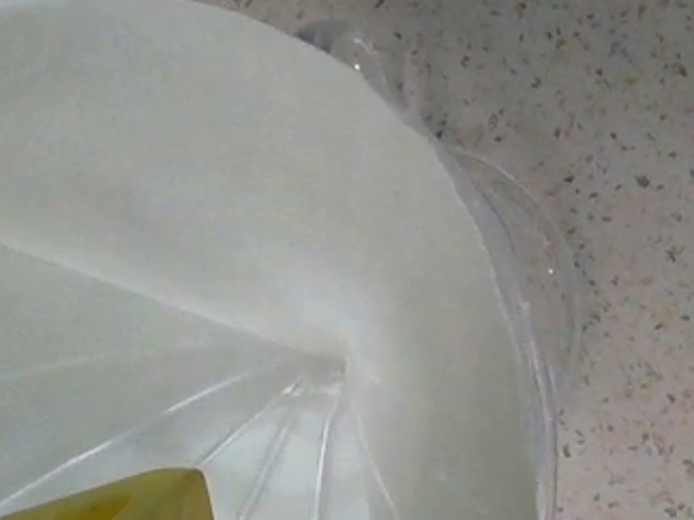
Someone directly in front of the camera, looking back at it, wants to face the cone at (172, 170). Should they turn right or left?
Answer: Right
Bucketing x into two bins where bin 0 is the left half, which does the cone at (172, 170) fall in, column 1 or column 0?
Answer: Column 0
